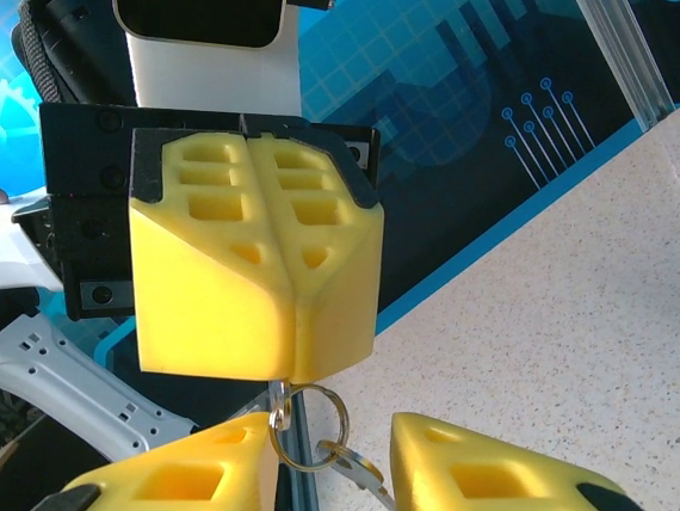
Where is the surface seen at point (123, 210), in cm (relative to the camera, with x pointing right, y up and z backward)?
(-6.2, 1.3, -13.3)

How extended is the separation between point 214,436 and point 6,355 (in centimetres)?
39.5

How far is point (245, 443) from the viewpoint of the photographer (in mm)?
76

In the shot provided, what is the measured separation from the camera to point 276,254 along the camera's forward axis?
79 millimetres

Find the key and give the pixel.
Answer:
[280,407]

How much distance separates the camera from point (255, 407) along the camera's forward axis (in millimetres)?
768

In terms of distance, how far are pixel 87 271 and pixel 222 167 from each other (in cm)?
7.0

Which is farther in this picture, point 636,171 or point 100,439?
point 636,171

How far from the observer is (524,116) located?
74.3cm

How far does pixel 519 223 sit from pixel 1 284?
0.664m

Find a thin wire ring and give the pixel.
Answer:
(309, 429)

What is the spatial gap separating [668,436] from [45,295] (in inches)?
27.52

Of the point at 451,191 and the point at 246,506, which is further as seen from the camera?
the point at 451,191

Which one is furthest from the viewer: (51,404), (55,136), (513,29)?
(513,29)

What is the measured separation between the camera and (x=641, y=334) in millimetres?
415

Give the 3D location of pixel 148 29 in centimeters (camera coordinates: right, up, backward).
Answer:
(-5.0, 5.9, -12.0)

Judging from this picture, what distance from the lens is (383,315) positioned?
0.769m

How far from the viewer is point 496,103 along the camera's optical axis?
73.1 cm

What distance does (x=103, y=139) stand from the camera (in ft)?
0.403
